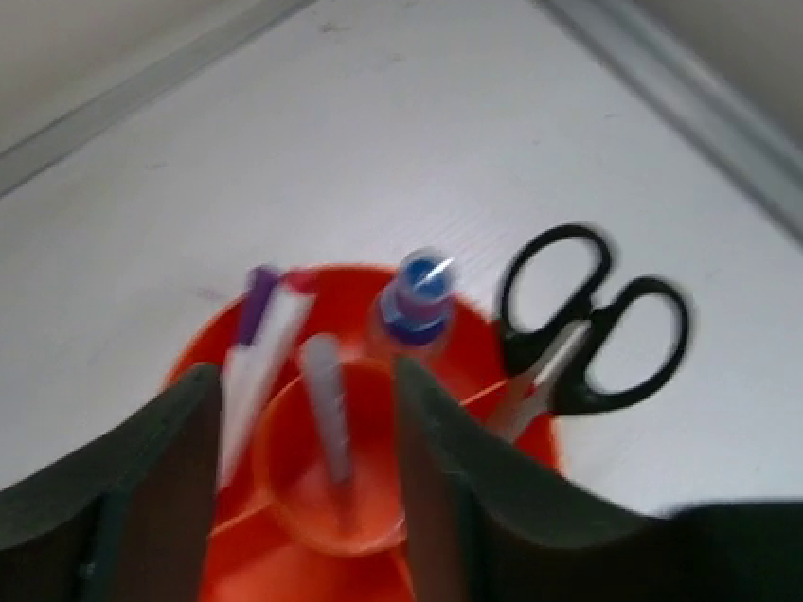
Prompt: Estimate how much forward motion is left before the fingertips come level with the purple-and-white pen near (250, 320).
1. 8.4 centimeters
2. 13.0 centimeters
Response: 1

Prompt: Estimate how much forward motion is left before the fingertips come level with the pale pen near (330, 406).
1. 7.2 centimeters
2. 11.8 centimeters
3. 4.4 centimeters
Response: 3

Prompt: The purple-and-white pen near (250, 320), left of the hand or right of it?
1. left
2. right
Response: 1

